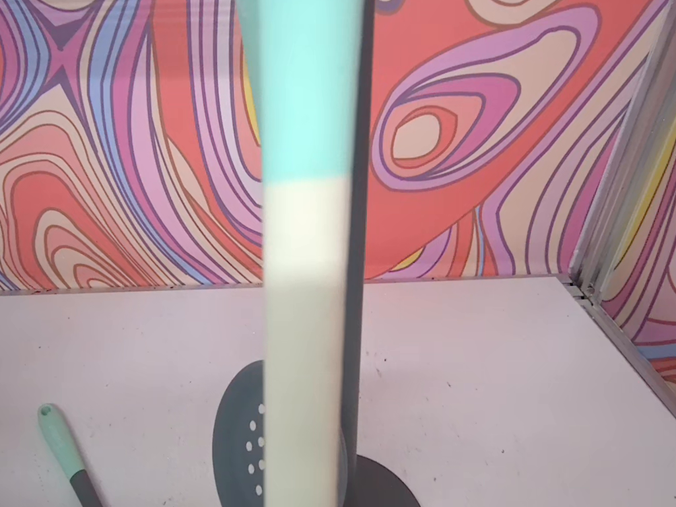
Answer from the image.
Which one is more in the foreground, the skimmer located at [302, 254] or the corner post located at [642, 103]?
It's the skimmer.
Which one is more in the foreground, the surface at [669, 182] or the surface at [10, 393]?
It's the surface at [10, 393].
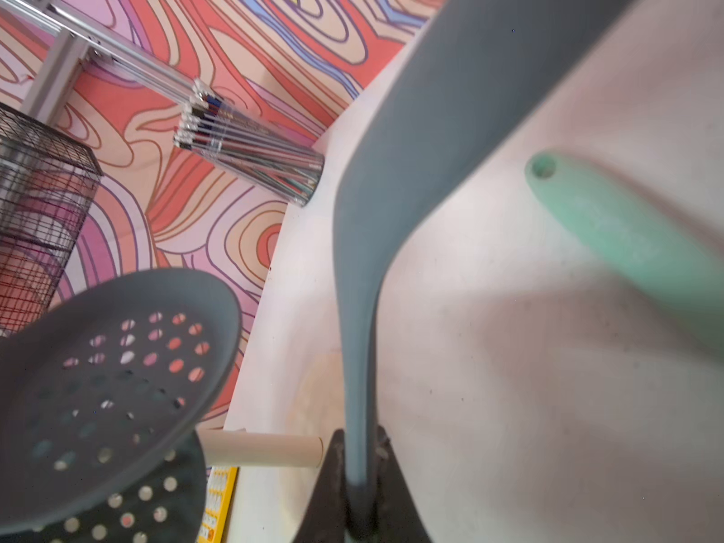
Which one is more in the foreground, the surface at [16, 489] or the surface at [101, 42]?
It's the surface at [16, 489].
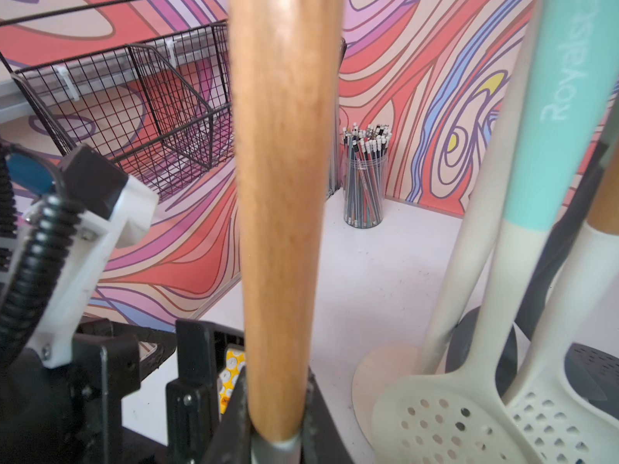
Which one is more in the foreground, the surface at [212, 295] or the surface at [488, 291]?
It's the surface at [488, 291].
